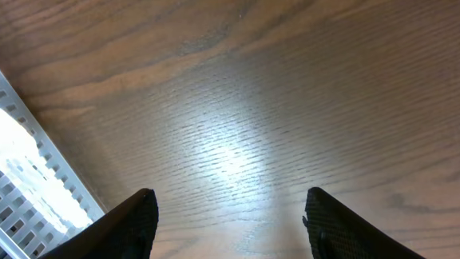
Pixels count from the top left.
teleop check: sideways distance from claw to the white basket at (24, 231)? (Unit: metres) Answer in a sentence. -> The off-center distance of the white basket at (24, 231) from the gripper centerline is 0.162 metres left.
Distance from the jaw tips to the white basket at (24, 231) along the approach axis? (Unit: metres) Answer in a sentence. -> The fingertips would draw even with the white basket at (24, 231) after a forward move of 0.074 metres.
